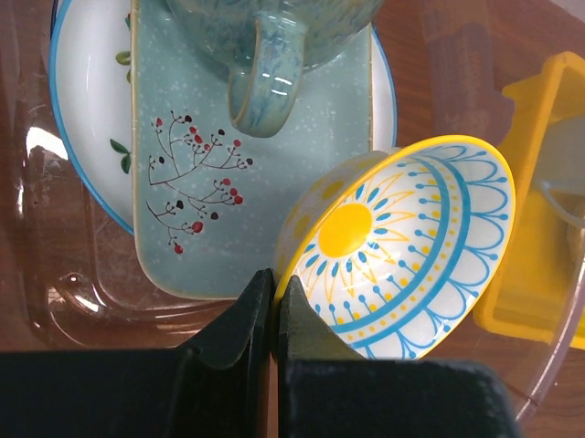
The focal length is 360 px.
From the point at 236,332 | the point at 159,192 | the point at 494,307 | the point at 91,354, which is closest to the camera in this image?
the point at 91,354

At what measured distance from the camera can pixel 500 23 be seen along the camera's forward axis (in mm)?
345

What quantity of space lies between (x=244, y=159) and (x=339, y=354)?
18.3 centimetres

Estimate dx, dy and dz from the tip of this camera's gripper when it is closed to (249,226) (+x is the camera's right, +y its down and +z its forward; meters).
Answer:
(-0.020, -0.022, 0.058)

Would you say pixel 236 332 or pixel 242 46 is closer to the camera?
pixel 236 332

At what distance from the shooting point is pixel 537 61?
366 millimetres

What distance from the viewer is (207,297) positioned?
0.18m

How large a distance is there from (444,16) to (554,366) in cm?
22.4

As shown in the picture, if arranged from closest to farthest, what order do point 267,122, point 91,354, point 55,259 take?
point 91,354 < point 267,122 < point 55,259

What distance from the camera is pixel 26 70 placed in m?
0.21

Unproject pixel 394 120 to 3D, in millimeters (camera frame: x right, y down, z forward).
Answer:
(68, -72, 253)

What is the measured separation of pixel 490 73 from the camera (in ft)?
0.72

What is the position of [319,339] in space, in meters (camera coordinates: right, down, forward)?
(0.005, 0.027, 0.081)

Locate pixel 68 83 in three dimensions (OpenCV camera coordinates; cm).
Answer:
(-11.2, -6.7, 17.1)

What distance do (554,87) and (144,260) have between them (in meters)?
0.34

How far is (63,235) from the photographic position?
0.23m

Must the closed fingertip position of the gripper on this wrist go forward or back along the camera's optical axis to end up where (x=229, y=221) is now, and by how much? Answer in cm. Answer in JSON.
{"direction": "forward", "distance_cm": 5.3}

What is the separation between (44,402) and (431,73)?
288mm

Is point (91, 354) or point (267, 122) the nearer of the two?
point (91, 354)

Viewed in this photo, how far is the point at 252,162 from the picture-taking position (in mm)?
208

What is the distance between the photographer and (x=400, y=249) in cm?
19.2

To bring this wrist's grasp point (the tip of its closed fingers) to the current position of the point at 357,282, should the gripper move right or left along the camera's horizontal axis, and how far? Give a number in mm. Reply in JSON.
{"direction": "right", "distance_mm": 40}

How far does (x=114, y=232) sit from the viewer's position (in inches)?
9.38

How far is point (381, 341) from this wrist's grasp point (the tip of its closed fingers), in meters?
0.07

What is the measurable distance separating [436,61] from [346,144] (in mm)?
101

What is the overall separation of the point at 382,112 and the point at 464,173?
11.0 cm

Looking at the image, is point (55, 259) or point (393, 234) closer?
point (393, 234)
